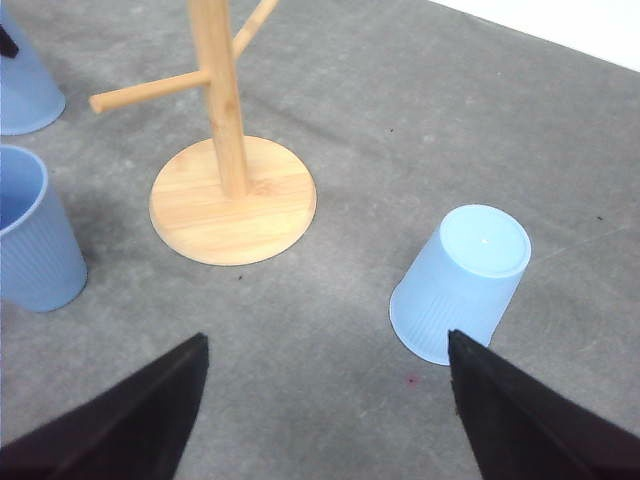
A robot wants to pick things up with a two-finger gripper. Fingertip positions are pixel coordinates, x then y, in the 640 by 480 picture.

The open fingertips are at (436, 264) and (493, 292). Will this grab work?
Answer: No

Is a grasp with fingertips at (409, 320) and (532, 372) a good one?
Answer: No

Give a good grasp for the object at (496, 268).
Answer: [[410, 240], [525, 306]]

